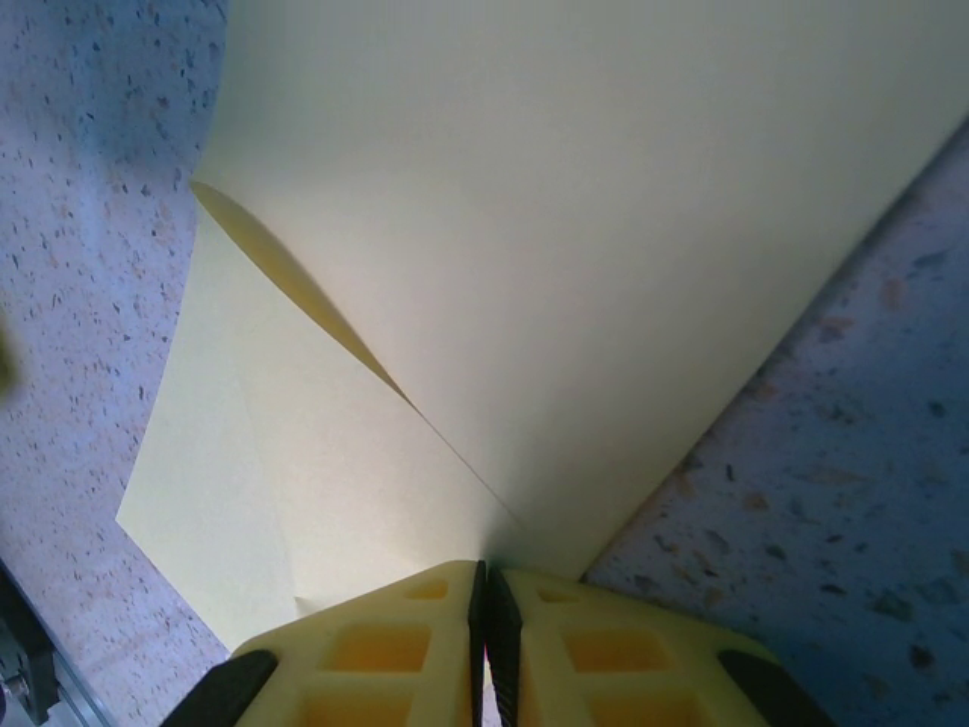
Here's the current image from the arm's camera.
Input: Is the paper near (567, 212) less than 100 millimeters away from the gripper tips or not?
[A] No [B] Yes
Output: B
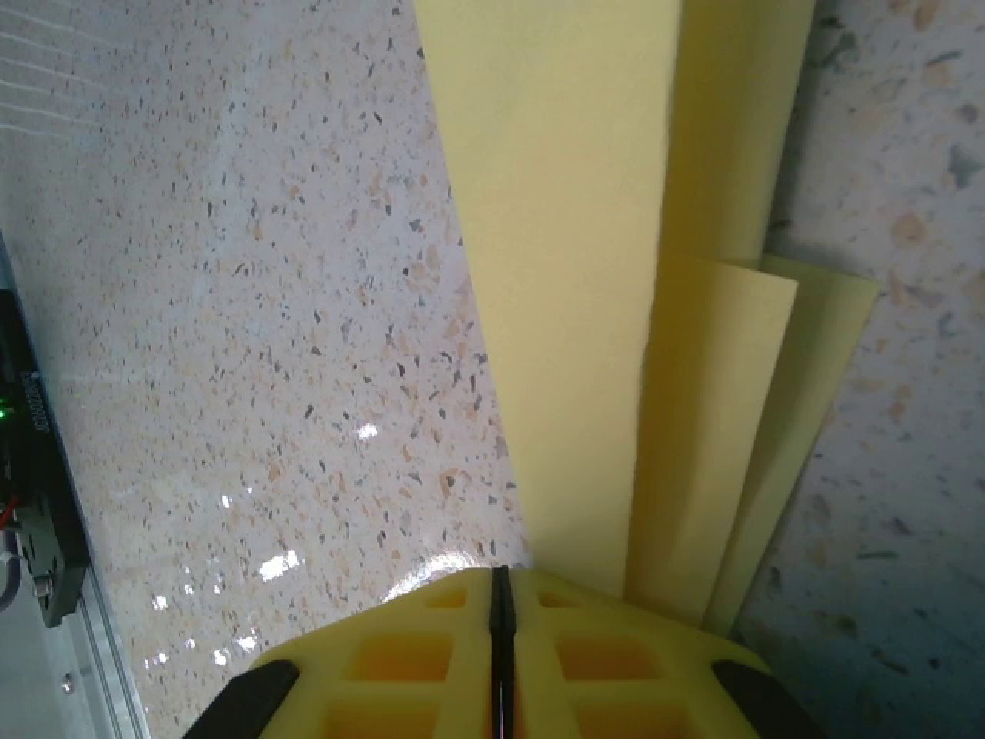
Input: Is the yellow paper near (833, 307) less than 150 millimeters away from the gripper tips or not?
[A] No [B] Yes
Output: B
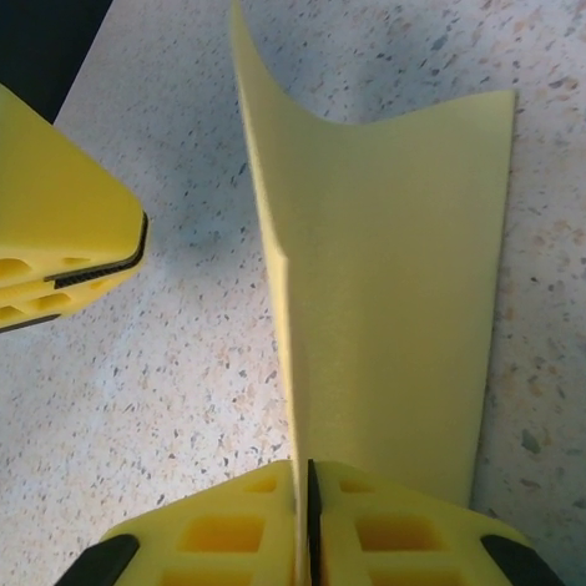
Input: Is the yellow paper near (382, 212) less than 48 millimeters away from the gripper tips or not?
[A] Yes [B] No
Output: B
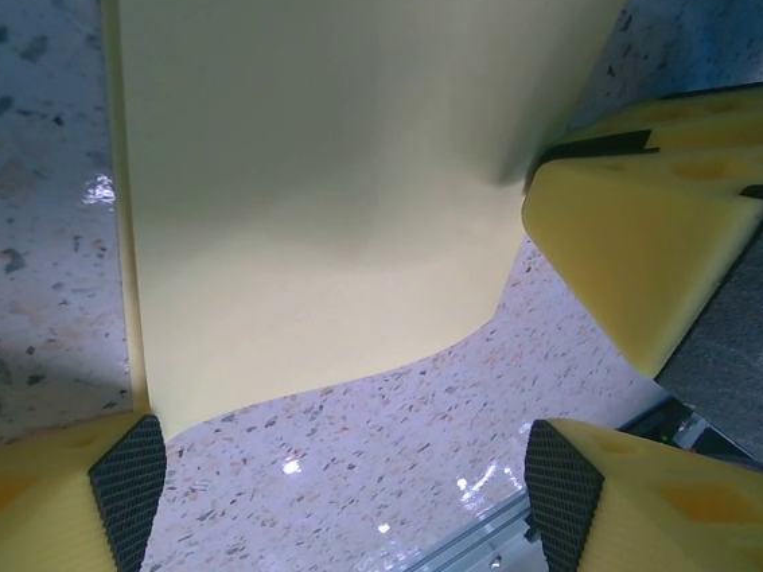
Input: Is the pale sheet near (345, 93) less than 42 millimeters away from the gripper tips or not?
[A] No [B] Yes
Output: A
